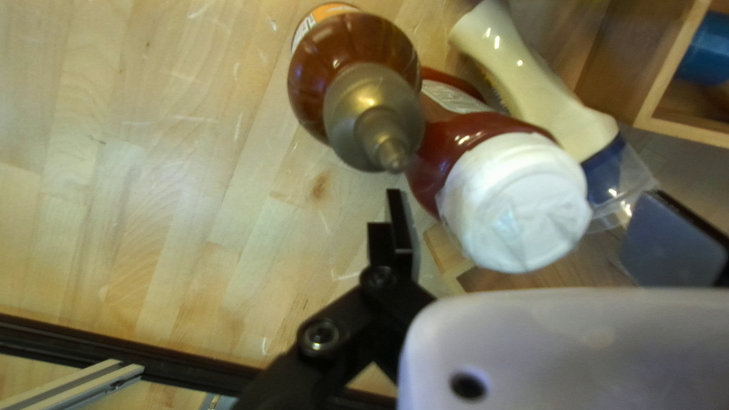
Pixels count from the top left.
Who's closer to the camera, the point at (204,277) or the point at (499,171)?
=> The point at (499,171)
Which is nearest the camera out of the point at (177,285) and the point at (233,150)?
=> The point at (233,150)
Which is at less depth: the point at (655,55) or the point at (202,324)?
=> The point at (655,55)
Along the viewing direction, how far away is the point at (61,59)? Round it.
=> 24 cm
